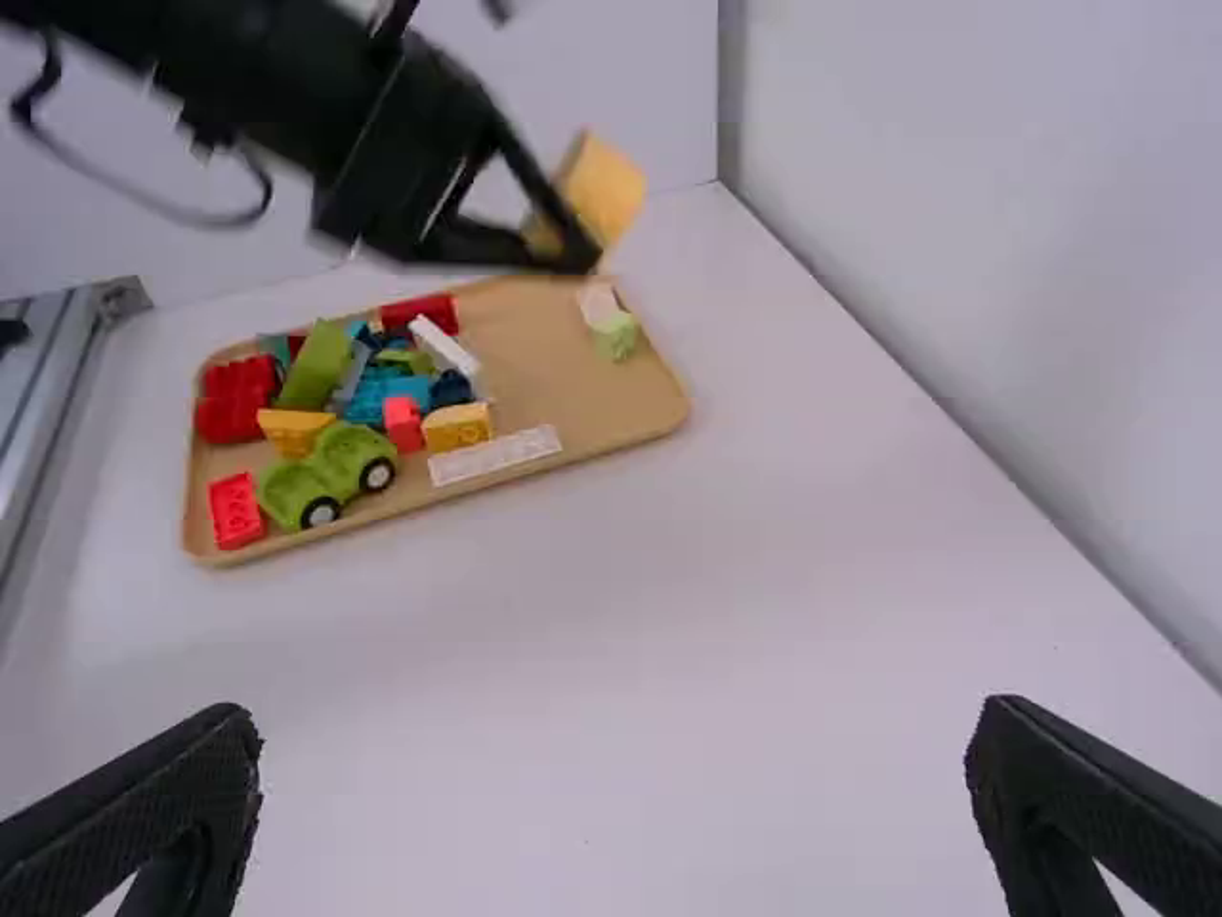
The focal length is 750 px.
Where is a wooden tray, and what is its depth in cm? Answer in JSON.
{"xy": [573, 411], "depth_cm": 58.9}
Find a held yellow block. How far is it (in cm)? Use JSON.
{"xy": [606, 186], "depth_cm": 29.3}
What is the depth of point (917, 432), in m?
0.547
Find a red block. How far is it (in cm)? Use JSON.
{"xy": [233, 511], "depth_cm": 52.7}
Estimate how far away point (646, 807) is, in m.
0.374
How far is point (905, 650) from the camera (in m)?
0.424
